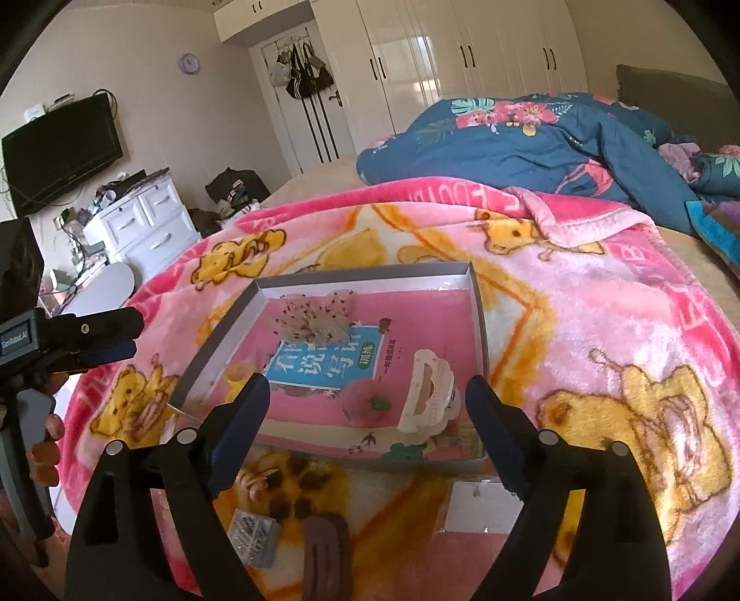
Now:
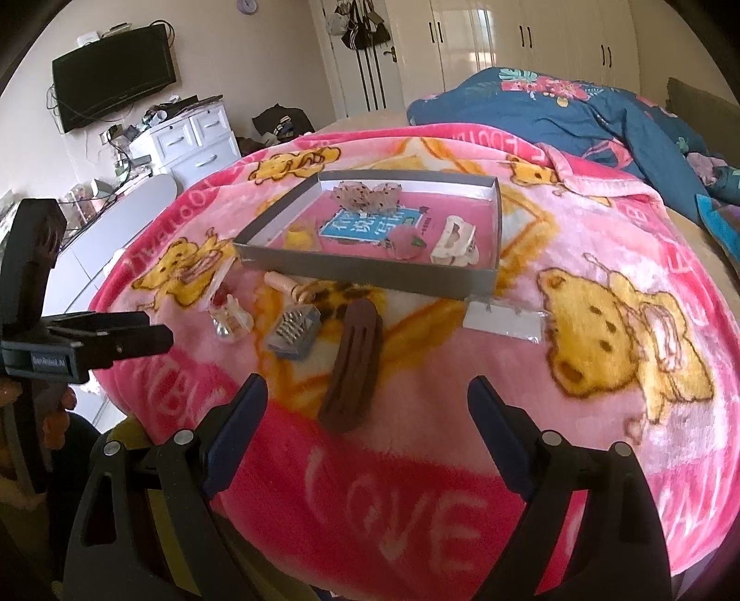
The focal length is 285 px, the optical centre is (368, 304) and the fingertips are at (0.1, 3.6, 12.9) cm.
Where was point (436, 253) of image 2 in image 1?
[404, 426]
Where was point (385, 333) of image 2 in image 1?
[352, 540]
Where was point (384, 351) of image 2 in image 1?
[354, 565]
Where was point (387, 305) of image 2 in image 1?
[352, 498]
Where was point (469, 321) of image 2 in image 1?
[453, 517]
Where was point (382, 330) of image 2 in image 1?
[348, 538]
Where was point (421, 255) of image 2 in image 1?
[385, 416]
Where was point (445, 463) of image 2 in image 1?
out of view
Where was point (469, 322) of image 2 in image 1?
[453, 520]
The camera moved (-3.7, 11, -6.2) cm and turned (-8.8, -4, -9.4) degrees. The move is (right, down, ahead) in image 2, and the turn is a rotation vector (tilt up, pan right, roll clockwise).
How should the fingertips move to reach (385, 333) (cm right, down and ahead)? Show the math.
Match in image 1: (352, 540)
Lens distortion: too large to triangulate
Depth ≈ 23.1 cm
Right of the camera = (x − centre x) × depth ÷ focal length = (385 − 368) × 23.1 ÷ 285 = 1.4 cm
Down from the camera = (y − centre y) × depth ÷ focal length = (333 − 304) × 23.1 ÷ 285 = 2.4 cm
From the fingertips = (right, down, depth) − fingertips = (1.4, 2.4, 23.1) − (0.1, 3.6, 12.9) = (1.3, -1.2, 10.2) cm
Between the fingers? no
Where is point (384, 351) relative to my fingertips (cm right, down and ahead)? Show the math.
Match in image 1: (354, 565)
Lens distortion: too large to triangulate
Depth ≈ 21.8 cm
Right of the camera = (x − centre x) × depth ÷ focal length = (384 − 368) × 21.8 ÷ 285 = 1.2 cm
Down from the camera = (y − centre y) × depth ÷ focal length = (351 − 304) × 21.8 ÷ 285 = 3.6 cm
From the fingertips = (right, down, depth) − fingertips = (1.2, 3.6, 21.8) − (0.1, 3.6, 12.9) = (1.1, 0.0, 8.9) cm
Between the fingers? no
